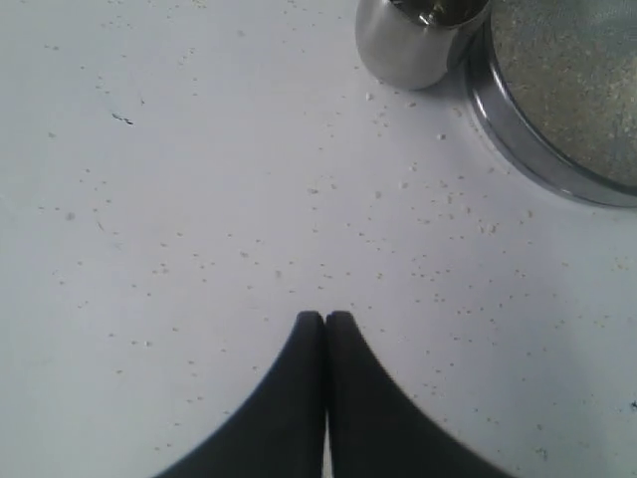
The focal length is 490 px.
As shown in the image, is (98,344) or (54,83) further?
(54,83)

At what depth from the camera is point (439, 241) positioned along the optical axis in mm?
315

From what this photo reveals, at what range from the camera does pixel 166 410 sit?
27.3cm

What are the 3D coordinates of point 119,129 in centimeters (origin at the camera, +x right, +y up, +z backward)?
(-12.5, 5.5, -31.2)

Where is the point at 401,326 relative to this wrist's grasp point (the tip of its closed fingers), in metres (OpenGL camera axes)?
(0.050, -0.034, -0.179)

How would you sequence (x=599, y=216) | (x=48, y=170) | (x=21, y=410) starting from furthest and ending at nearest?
(x=599, y=216) > (x=48, y=170) > (x=21, y=410)

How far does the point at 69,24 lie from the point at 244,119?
0.432ft

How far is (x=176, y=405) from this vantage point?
274 millimetres

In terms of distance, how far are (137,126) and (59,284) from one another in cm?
10.6

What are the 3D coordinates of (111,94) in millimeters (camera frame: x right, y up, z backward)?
(-132, 79, -317)

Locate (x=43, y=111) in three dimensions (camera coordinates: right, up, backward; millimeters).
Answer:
(-171, 66, -310)

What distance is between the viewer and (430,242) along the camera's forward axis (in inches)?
12.36

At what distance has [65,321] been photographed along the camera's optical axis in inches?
11.02

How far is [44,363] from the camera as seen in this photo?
0.273 m

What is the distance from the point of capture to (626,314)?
315mm

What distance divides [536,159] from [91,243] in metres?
0.282

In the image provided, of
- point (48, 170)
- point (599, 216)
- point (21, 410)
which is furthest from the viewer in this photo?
point (599, 216)

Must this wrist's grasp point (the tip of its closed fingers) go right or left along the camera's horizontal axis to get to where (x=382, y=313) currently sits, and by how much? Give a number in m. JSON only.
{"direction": "right", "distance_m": 0.038}

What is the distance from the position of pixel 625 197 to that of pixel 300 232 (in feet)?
0.677

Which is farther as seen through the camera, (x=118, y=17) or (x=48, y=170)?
(x=118, y=17)

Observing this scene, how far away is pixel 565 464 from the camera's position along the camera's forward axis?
287 millimetres

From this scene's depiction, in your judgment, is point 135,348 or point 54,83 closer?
point 135,348

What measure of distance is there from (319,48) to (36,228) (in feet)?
0.701

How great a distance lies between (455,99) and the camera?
0.340 meters

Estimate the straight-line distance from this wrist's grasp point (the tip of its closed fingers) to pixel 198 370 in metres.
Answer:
0.183

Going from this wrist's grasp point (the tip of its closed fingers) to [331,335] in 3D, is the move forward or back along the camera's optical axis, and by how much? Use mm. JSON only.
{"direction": "back", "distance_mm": 19}

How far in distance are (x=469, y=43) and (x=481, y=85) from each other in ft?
0.123
